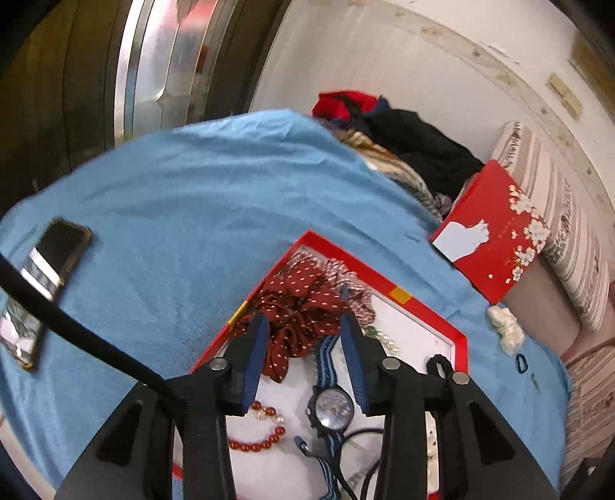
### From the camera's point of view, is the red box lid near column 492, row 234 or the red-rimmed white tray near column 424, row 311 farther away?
the red box lid

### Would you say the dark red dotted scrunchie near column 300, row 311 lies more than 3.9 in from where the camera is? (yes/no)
yes

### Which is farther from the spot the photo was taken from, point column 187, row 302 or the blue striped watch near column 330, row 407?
point column 187, row 302

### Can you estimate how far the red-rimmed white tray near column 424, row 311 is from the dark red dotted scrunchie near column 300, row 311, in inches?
7.0 in

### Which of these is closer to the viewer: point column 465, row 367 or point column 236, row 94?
point column 465, row 367

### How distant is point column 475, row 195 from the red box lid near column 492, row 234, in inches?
3.6 in

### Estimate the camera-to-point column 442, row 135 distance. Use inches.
22.6 in

